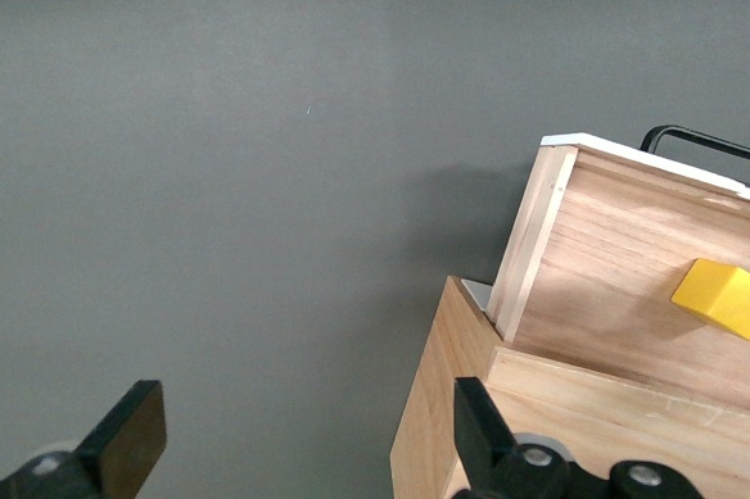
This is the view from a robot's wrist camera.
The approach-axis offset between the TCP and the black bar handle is 10.9 inches.
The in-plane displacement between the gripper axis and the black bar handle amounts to 12.9 inches right and 4.4 inches up.
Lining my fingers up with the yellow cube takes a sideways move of 13.0 inches right.
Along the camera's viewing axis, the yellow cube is 16.8 inches out.
